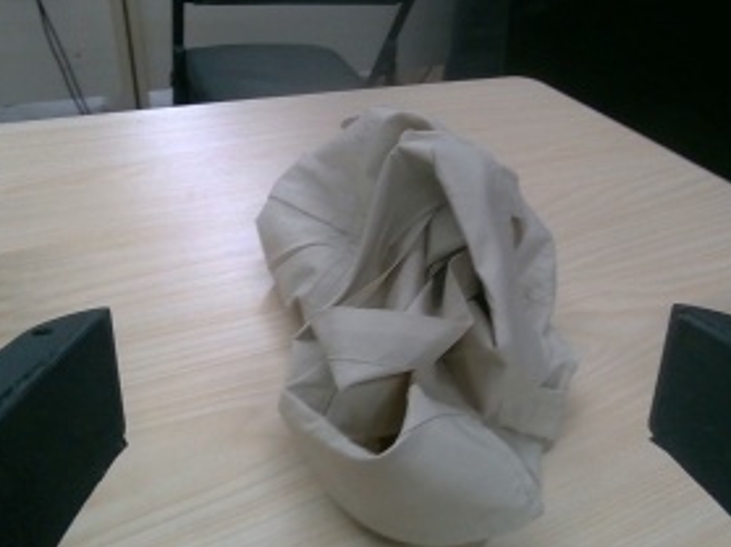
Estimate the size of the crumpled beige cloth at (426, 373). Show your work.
Physical span ≈ 16.6 cm
Edges: (392, 113), (449, 546)
Span in the image = √((449 − 392)² + (546 − 113)²) = 437 px
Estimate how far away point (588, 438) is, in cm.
25.6
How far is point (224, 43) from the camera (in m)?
1.382
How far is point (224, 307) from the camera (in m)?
0.303
